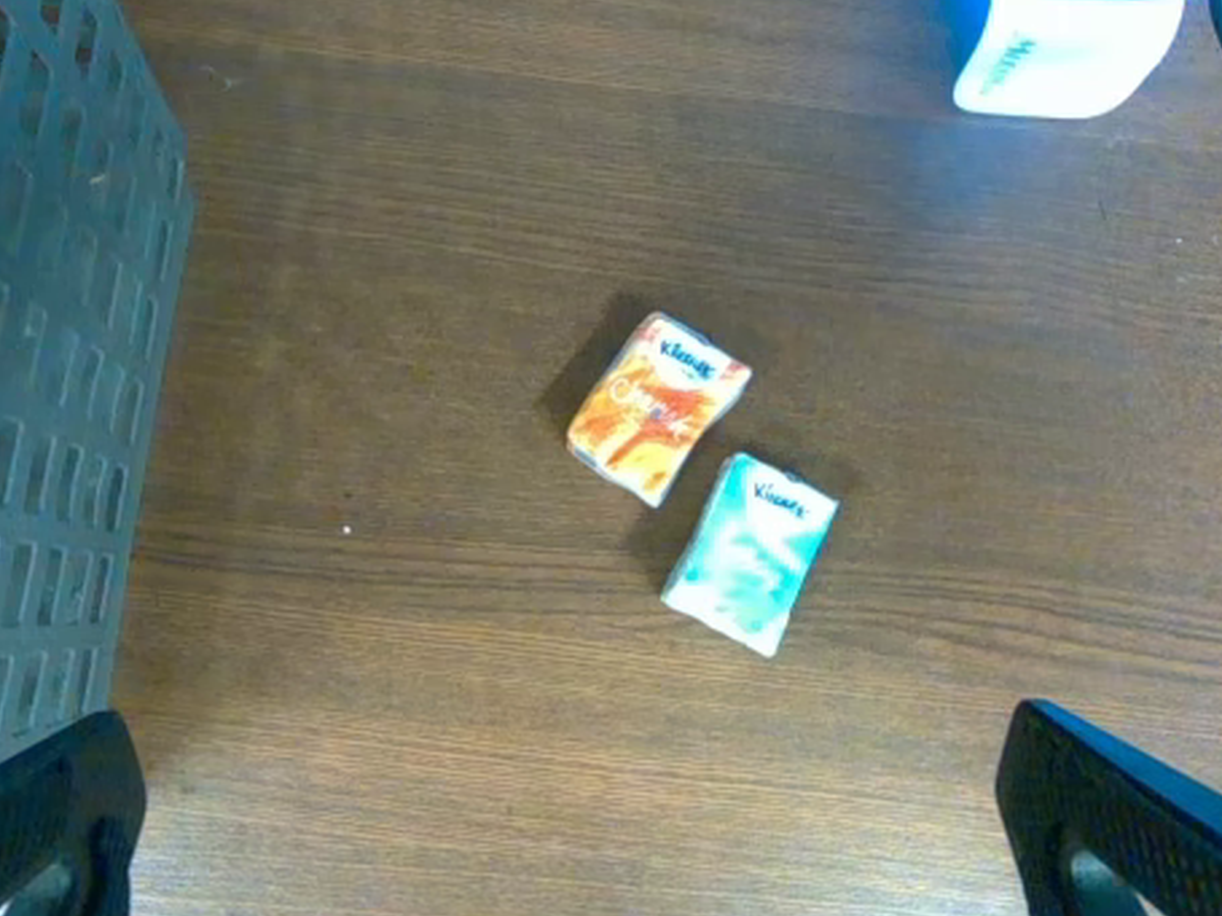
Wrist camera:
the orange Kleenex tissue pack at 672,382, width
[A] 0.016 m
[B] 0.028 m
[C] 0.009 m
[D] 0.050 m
[D] 0.050 m
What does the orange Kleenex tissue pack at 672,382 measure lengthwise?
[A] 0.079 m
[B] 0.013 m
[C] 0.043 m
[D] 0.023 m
[A] 0.079 m
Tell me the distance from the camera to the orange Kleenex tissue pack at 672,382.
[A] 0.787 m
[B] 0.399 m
[B] 0.399 m
